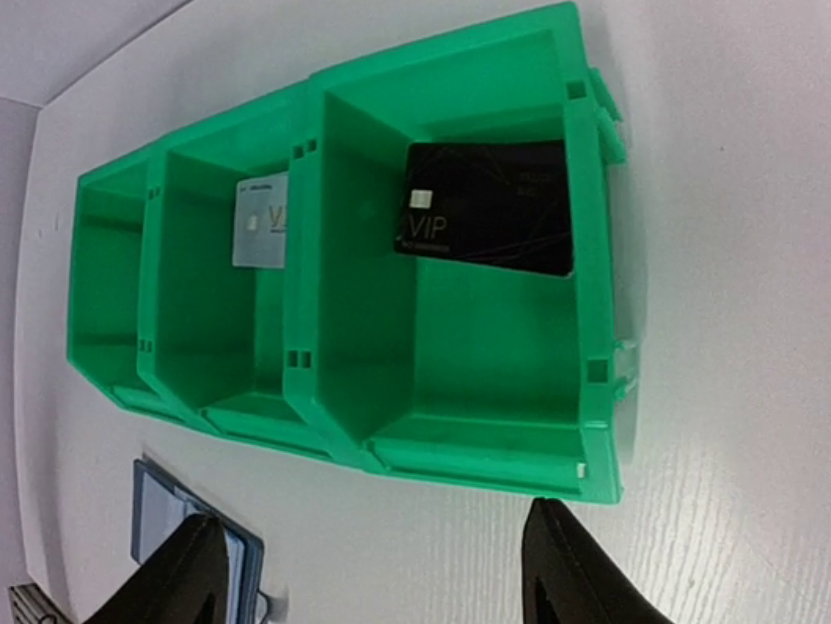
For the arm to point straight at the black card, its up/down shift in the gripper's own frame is 0.9 cm up.
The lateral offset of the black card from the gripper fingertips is 5.6 cm to the right.
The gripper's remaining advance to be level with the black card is 15.6 cm.
